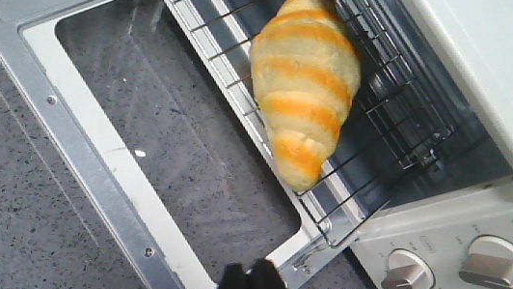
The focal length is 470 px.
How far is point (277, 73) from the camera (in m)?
0.32
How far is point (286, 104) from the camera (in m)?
0.31
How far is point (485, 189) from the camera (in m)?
0.28
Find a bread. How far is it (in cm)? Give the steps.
Position in the image: (305, 63)
Endpoints: (284, 3), (330, 155)
Span in pixels = sqrt((330 - 284)^2 + (155 - 3)^2) = 159 px
True span ≈ 11.5 cm
Distance from the camera = focal length * true span / span in pixels = 470 * 11.5 / 159 = 34.0 cm
